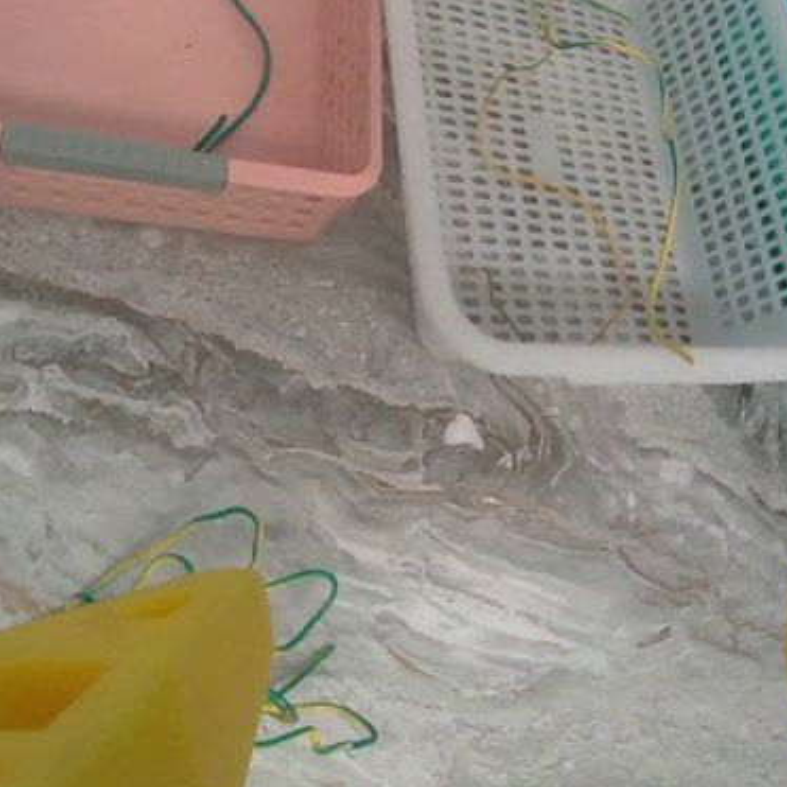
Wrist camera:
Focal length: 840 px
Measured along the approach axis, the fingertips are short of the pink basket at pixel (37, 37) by 13.6 inches.
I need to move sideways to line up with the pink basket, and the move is 9.4 inches to the left.
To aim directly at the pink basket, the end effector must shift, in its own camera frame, up.
